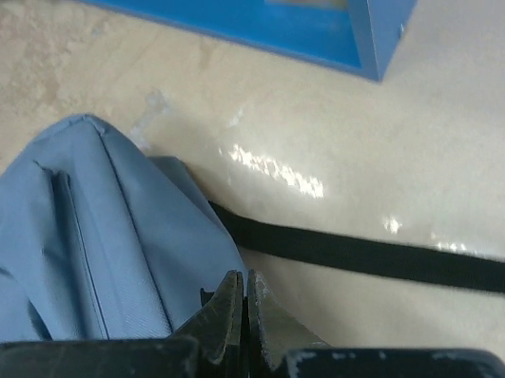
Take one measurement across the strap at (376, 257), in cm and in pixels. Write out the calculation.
True size: about 2.4 cm
Endpoints: (373, 275), (380, 241)
Size in pixels = sqrt((380 - 373)^2 + (275 - 241)^2) = 35 px
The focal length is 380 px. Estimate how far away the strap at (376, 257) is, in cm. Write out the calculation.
Distance from the camera = focal length * true size / size in pixels = 380 * 2.4 / 35 = 26.1 cm
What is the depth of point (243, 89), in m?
0.303
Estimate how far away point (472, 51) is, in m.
0.241
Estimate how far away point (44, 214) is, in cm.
22.5
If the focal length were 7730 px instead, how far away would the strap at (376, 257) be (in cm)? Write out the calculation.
Distance from the camera = focal length * true size / size in pixels = 7730 * 2.4 / 35 = 530.1 cm
